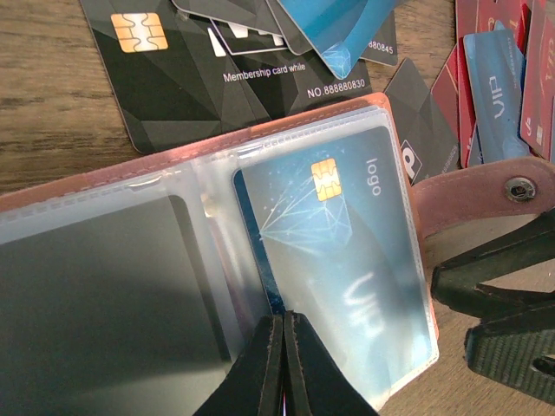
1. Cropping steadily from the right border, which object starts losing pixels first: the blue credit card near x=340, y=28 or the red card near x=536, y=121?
the red card
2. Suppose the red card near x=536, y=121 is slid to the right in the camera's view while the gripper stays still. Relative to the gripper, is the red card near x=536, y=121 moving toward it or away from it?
away from it
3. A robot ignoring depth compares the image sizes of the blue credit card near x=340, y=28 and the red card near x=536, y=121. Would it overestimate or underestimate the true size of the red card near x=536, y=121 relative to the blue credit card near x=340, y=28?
underestimate
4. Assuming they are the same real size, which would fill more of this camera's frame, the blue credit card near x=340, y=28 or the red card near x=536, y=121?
the blue credit card
